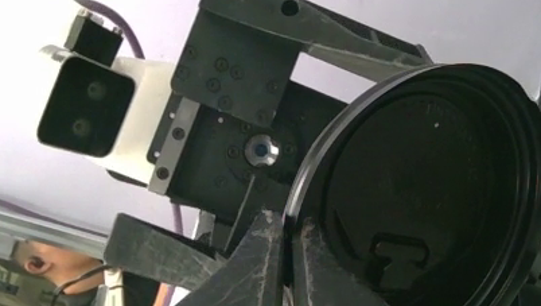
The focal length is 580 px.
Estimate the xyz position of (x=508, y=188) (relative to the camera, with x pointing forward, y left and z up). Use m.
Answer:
(0.170, -0.071, -0.010)

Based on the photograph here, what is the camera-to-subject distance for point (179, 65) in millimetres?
264

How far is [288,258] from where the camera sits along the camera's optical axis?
0.136 meters

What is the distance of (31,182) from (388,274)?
699 millimetres

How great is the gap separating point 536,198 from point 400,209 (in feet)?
0.138

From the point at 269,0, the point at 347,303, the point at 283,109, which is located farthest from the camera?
the point at 283,109

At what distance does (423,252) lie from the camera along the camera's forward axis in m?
0.169

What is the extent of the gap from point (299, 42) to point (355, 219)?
10.9 centimetres

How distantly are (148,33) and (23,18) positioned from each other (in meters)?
0.142

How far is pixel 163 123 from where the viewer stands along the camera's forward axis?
279mm

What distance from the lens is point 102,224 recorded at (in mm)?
797

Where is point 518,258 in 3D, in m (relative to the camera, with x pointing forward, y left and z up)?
(0.169, -0.074, -0.031)

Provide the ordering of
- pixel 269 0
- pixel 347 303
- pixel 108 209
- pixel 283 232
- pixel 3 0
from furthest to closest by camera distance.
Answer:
pixel 108 209 → pixel 3 0 → pixel 269 0 → pixel 283 232 → pixel 347 303

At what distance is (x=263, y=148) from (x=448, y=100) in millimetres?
134

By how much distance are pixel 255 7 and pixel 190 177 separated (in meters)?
0.085

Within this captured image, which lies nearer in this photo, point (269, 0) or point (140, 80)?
point (269, 0)

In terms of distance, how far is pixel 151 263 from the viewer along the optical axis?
24.9cm

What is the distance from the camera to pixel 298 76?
71.3 cm

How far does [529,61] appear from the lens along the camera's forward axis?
2.319ft

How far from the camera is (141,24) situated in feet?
2.255

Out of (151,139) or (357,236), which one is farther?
(151,139)

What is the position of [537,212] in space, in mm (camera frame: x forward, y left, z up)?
(166, -79, -17)

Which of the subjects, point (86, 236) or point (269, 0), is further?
point (86, 236)
